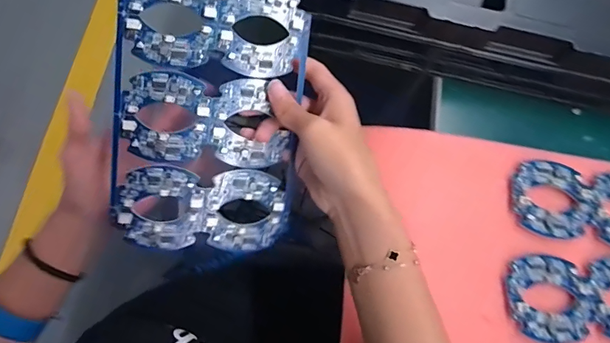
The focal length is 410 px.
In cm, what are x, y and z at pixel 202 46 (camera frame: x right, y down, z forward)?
(-7.5, -9.1, 29.0)

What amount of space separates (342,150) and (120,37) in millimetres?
171

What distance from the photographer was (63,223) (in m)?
0.320

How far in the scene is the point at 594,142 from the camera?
41.9 cm

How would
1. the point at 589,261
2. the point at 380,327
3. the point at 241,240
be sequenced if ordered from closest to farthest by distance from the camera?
the point at 380,327 < the point at 241,240 < the point at 589,261

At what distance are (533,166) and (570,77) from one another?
88mm

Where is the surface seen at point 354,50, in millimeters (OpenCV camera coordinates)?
(45, -117, 401)

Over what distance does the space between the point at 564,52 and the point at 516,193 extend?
123mm

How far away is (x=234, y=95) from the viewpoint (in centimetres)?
30.5

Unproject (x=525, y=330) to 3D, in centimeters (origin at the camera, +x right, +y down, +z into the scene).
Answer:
(16.7, 12.3, 34.5)

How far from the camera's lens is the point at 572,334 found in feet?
1.133

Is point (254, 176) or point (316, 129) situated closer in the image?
point (316, 129)

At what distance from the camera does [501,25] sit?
1.167 feet

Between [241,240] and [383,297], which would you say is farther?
[241,240]

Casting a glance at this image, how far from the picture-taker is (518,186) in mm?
376

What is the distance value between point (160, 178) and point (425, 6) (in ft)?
0.856

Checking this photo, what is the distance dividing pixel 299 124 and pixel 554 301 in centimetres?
25.1

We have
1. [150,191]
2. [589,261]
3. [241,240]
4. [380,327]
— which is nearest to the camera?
[380,327]

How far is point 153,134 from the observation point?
29.1 cm

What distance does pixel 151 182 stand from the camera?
0.299 m

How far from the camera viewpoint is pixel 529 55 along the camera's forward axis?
1.228 ft

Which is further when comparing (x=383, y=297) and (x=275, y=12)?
(x=275, y=12)

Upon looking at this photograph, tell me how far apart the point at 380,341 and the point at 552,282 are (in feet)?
0.560
